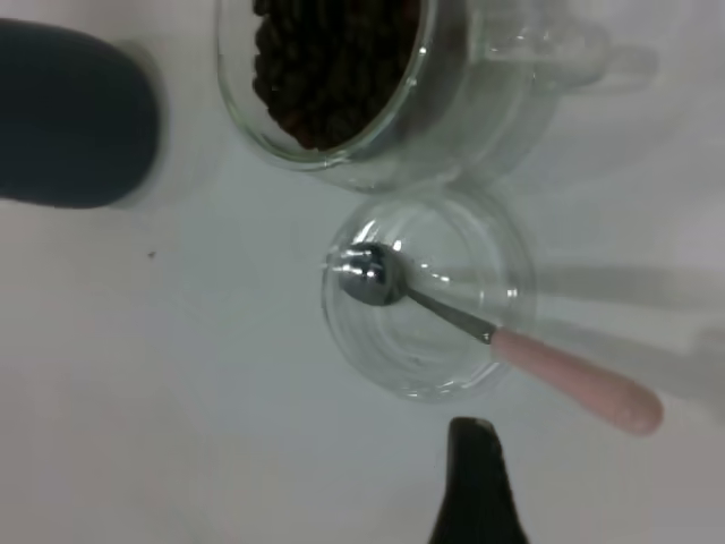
I'd like to know the distance between the point at 391,179 and the point at 51,221. (Unit: inches) A rough figure will do. Digits only. 10
In terms of distance from the camera, does the point at 296,120 exceed the point at 94,513? Reply YES or NO. NO
I wonder if the point at 566,111 is further away from the camera than the point at 51,221. Reply YES or NO. NO
Guess how far the point at 337,393 is from the lens. (Unit: inches) A rough figure will do. Digits only. 12
dist the point at 94,513 to the point at 275,85 in inches? A rough figure will do. Digits only. 13
In this picture, how far from the camera is the point at 391,179 in inches? A rough figure will do. Digits only. 11
What depth does the camera see the point at 275,85 at in inches? A rough figure will do. Digits only. 9
